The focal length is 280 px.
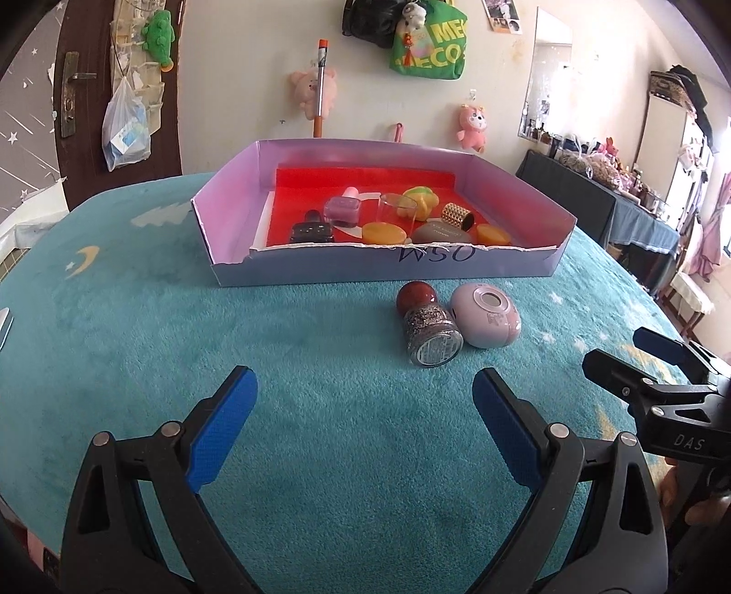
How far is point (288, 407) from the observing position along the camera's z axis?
0.411 ft

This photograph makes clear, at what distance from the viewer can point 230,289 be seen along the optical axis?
0.611 feet

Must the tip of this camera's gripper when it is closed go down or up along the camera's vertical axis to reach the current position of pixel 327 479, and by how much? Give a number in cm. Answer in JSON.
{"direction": "down", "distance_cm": 4.5}

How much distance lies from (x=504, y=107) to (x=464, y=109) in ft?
0.897

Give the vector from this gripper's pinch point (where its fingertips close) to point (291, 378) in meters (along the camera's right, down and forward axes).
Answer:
(-0.037, 0.010, 0.008)

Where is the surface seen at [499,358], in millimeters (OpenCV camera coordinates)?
(86, 42, 161)

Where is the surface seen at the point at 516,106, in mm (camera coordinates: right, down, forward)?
(815, -983, 1091)

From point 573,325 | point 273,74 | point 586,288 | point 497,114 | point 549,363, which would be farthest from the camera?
point 497,114

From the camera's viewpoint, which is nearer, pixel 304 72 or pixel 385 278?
pixel 385 278

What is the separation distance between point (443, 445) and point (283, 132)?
1.326 m

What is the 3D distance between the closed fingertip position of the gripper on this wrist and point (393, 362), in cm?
2.9

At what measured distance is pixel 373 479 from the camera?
0.102 meters

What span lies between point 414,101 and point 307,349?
1.312m

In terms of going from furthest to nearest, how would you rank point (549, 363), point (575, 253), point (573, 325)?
point (575, 253), point (573, 325), point (549, 363)

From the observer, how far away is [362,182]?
0.355 metres

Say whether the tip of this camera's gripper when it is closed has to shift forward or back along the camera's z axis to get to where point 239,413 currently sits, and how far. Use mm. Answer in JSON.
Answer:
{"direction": "back", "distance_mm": 40}

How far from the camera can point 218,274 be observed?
0.172 meters

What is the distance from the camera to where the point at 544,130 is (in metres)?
1.154

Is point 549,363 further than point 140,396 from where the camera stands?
Yes

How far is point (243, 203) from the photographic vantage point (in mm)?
261

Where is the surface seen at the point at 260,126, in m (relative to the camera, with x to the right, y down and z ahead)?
(-0.464, -0.746, 1.060)

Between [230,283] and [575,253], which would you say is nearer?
[230,283]

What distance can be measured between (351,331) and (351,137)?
1.222 m

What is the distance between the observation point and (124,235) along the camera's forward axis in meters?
0.235

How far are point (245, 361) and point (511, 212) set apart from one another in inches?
12.67

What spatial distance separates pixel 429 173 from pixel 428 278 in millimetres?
226

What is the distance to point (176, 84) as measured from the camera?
80.5cm
